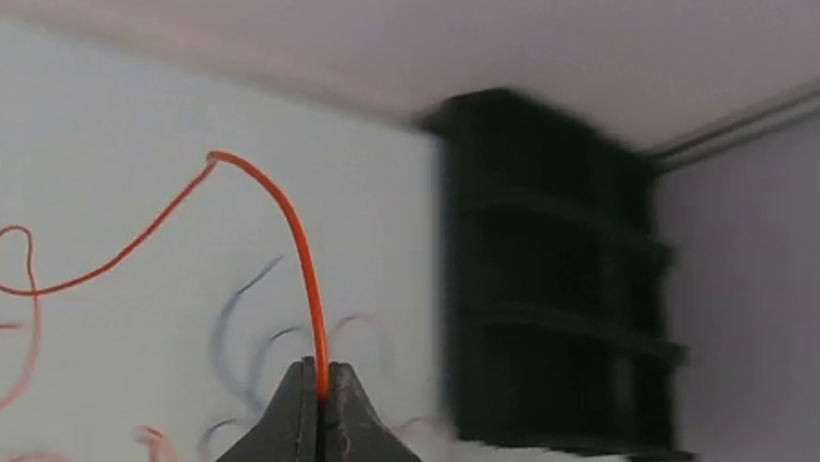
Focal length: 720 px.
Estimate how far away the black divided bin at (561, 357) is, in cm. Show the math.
Actual size ≈ 37.1 cm
Edges: (539, 104), (572, 451)
Apparent size = √((572 - 539)² + (451 - 104)²) = 349 px
Depth = focal length · actual size / apparent size = 720 · 37.1 / 349 = 76.5 cm
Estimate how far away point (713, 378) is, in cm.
84.3
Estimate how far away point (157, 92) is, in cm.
60.6
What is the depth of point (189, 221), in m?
0.59
